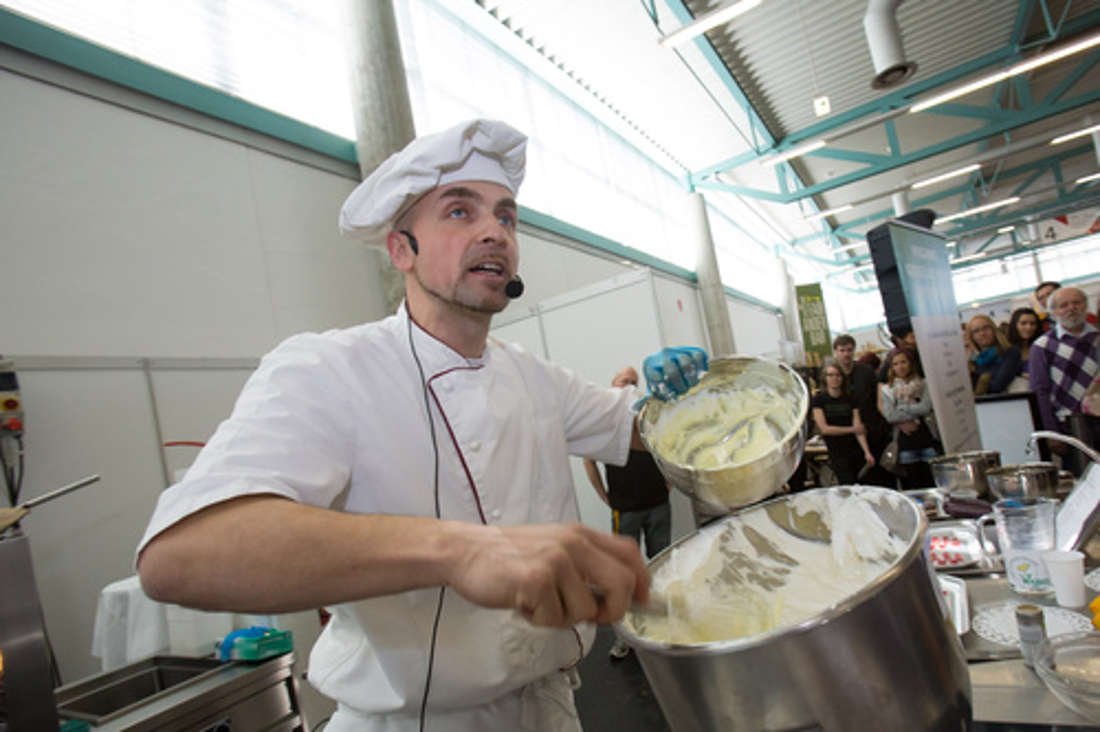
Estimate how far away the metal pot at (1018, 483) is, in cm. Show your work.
Opposite edges: (987, 481), (1059, 479)
True size ≈ 20.2 cm
Apparent size = √((1059 − 987)² + (481 − 479)²) = 72 px
Focal length ≈ 600 px
Distance from the camera = focal length × true size / apparent size = 600 × 20.2 / 72 = 168.3 cm
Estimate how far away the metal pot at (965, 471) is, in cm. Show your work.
Opposite edges: (930, 464), (1000, 464)
True size ≈ 24.2 cm
Apparent size = 1000 − 930 = 70 px
Distance from the camera = focal length × true size / apparent size = 600 × 24.2 / 70 = 207.4 cm
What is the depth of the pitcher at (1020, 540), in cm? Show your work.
Opposite edges: (1023, 498), (1023, 593)
True size ≈ 21.2 cm
Apparent size = 593 − 498 = 95 px
Distance from the camera = focal length × true size / apparent size = 600 × 21.2 / 95 = 133.9 cm
